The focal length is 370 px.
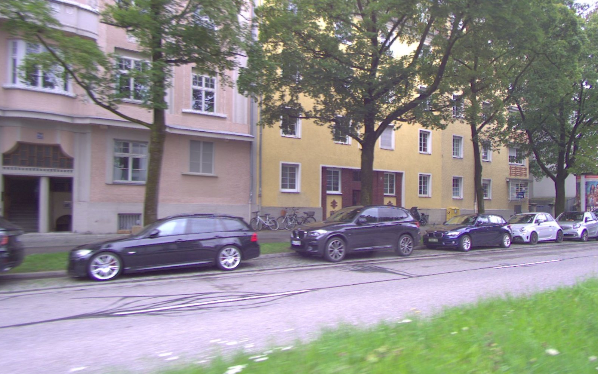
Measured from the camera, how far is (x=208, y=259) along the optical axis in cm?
924

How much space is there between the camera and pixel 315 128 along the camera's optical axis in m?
22.4

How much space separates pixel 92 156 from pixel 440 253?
49.5ft

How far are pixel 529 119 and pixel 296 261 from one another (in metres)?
19.4

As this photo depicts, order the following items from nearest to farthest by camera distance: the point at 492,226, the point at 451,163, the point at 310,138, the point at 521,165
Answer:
the point at 492,226 → the point at 310,138 → the point at 451,163 → the point at 521,165

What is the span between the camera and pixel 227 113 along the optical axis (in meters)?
19.7

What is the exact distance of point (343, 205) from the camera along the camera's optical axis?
23348mm

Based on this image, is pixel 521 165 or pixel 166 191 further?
pixel 521 165

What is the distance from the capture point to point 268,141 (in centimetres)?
2083

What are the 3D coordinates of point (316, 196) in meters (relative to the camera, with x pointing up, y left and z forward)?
(-0.55, -1.04, 22.24)

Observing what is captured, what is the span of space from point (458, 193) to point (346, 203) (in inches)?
434

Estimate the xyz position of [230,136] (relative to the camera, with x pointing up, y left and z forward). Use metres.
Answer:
(2.49, 3.57, 19.33)

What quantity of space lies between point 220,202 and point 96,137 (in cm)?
625

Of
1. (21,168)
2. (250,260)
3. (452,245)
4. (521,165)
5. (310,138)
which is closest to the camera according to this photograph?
(250,260)

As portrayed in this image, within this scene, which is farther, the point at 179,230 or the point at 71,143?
the point at 71,143

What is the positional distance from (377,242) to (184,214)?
10570 mm

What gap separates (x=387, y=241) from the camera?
11832 mm

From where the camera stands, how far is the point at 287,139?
70.1 ft

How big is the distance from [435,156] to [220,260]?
22.4 meters

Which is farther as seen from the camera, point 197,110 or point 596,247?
point 197,110

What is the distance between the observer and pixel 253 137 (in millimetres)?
20417

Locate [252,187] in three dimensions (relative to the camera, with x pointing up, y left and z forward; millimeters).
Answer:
(-51, 2547, 20274)

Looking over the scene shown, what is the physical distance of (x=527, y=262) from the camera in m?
9.89
